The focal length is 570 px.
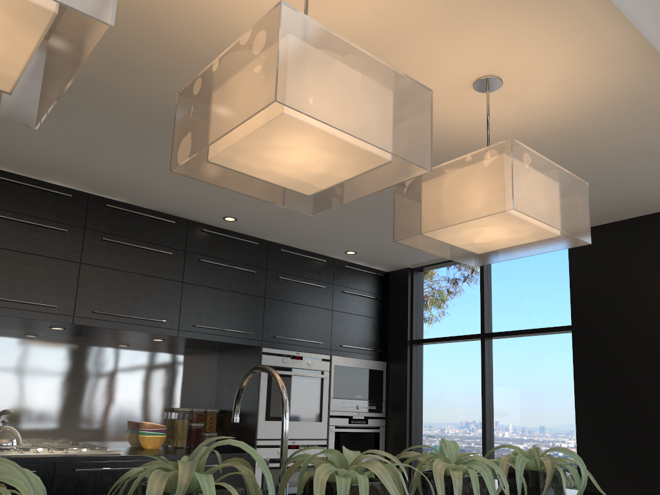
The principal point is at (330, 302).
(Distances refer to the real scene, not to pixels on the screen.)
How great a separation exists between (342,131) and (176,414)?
12.1 ft

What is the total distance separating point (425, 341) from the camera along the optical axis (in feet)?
16.9

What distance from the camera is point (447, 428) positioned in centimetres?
489

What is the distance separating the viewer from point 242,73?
1415 millimetres

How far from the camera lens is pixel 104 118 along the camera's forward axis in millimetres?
2800

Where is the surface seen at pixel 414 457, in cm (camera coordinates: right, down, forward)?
(22, 41, 151)

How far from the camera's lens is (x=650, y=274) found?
3.72 metres

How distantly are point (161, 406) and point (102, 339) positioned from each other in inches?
28.2

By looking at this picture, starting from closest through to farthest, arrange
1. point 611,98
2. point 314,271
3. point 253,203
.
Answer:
point 611,98, point 253,203, point 314,271

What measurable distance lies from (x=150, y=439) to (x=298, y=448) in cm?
115

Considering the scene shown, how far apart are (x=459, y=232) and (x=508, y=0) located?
31.9 inches

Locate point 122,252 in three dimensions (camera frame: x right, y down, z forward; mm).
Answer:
(-1411, -338, 3874)

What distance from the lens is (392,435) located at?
17.2 feet

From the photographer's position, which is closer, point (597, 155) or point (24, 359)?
point (597, 155)

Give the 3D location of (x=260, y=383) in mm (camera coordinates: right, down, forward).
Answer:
(-543, 641, 4461)

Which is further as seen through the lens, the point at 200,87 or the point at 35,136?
the point at 35,136

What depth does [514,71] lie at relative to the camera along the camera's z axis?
229 cm

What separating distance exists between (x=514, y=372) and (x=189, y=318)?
2537mm

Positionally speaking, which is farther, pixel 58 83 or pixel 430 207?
pixel 430 207

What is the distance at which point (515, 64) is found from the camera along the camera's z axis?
2.24 meters

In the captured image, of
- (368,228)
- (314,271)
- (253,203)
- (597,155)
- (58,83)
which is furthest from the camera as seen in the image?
(314,271)

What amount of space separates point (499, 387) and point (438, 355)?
68 cm

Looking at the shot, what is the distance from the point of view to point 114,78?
2.45 metres
